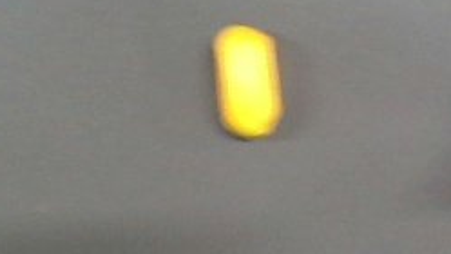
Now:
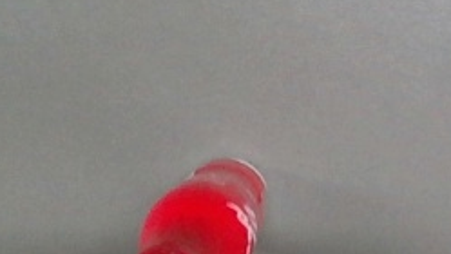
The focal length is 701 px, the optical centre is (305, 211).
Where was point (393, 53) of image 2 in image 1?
out of view
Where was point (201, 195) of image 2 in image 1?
out of view
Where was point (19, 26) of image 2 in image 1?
[380, 7]
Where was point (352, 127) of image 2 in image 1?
out of view
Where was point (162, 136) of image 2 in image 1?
out of view
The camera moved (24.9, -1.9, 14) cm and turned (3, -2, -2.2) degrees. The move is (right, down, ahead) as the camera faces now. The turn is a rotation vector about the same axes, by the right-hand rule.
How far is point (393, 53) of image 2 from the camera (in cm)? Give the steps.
In image 1: out of view, so can't triangulate
Depth by eye: about 40.9 cm
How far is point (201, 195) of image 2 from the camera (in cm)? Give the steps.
In image 1: out of view, so can't triangulate
Depth by eye: about 31.7 cm
